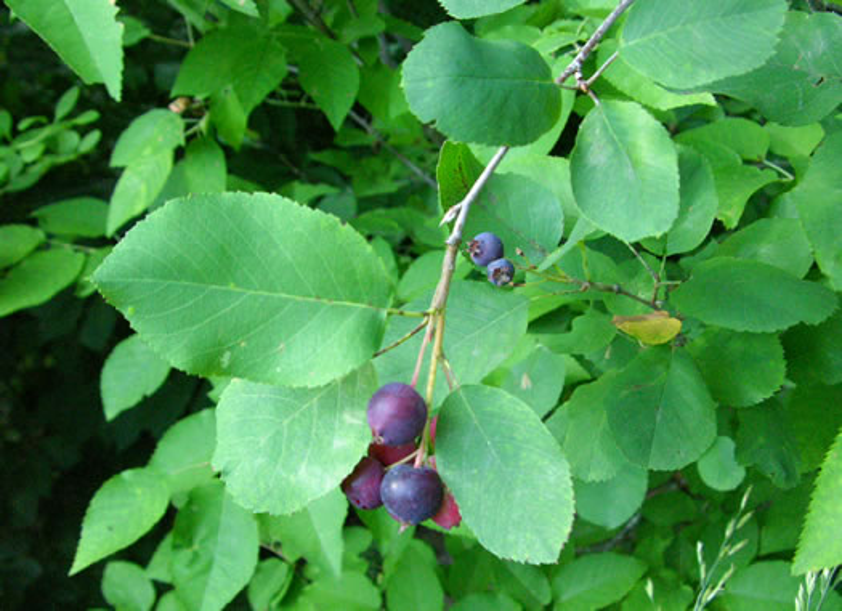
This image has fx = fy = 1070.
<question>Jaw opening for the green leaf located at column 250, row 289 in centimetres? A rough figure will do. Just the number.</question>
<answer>3</answer>
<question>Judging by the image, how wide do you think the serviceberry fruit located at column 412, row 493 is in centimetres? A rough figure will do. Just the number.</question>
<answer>1</answer>
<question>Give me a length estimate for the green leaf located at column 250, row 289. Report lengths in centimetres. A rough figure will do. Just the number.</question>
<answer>5</answer>
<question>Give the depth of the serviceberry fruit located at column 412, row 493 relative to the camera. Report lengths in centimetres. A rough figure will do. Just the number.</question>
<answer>18</answer>
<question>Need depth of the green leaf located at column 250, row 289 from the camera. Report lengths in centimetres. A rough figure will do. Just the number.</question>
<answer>18</answer>
